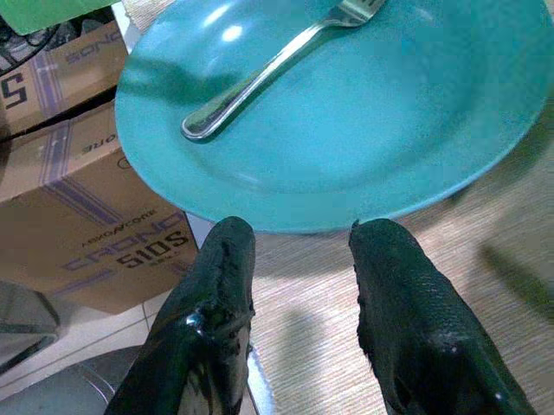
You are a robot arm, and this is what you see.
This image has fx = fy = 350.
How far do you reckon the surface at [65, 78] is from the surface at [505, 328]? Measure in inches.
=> 26.3
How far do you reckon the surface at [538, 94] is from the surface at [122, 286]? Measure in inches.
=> 33.6
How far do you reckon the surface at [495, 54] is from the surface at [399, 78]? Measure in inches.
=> 1.8
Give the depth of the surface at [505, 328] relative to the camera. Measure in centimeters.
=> 13.8
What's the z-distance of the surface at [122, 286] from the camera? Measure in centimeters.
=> 81.6
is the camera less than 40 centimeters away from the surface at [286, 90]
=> yes
